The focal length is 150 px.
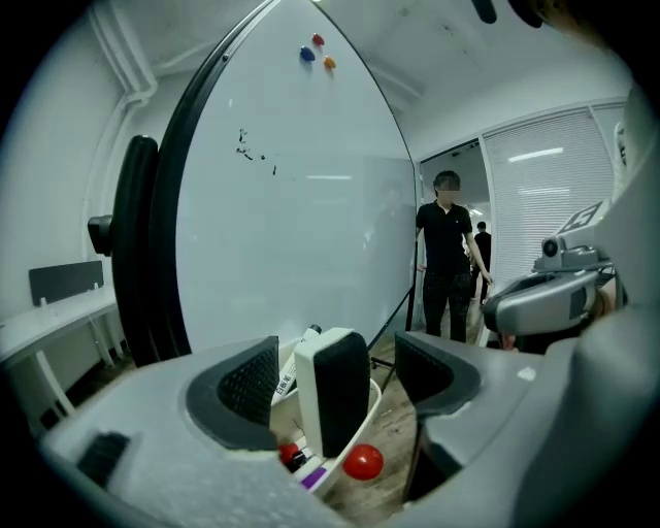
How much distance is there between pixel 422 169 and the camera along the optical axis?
181.4cm

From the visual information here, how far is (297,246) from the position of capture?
16.0cm

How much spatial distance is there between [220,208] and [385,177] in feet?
1.414

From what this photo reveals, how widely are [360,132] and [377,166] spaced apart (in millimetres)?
107

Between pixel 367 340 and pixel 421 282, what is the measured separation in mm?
2037

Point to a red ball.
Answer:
(361,463)

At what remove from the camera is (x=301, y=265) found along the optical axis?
167mm

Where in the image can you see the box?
(372, 416)

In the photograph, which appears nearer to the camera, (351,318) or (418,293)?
(351,318)

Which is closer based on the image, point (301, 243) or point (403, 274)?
point (301, 243)

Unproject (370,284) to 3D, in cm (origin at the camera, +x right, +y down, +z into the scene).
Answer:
(8.5, 4.7, 34.2)

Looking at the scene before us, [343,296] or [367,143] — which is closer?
[343,296]

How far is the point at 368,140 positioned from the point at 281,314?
1.276 feet

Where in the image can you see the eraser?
(333, 388)

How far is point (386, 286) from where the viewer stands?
453 mm

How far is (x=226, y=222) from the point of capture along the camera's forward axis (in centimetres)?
10.0

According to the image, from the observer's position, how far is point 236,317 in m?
0.110

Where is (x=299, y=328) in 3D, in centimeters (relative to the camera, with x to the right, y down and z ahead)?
(-3.8, 7.5, 16.8)

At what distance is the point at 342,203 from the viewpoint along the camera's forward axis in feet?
0.742

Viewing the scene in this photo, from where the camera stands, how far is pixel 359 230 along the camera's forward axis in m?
0.279
